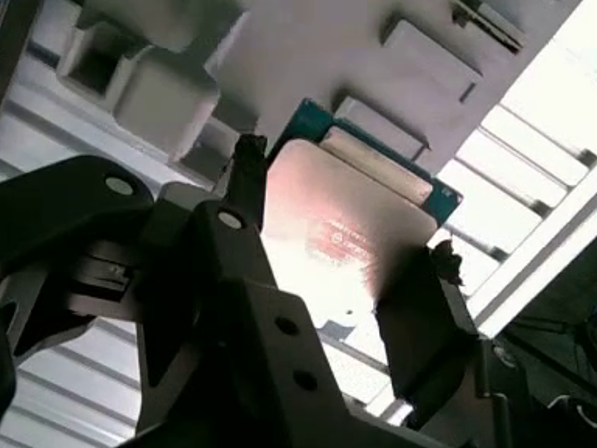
Say the depth of pixel (52, 112). Measure in centimetres. 37.1
How much depth separates pixel (313, 436) from pixel (27, 343), in centimetres? 2.9
I'd like the distance from the camera to pixel (143, 167). Measure in centimetres. 38.6
Tell me the distance between the camera and pixel (442, 316). Measure in centimetres. 13.2
Pixel (103, 385) is how far from the camera, in centimetres? 46.9
How far is pixel (212, 207) from me, looking through this camera, in centimetres? 11.1
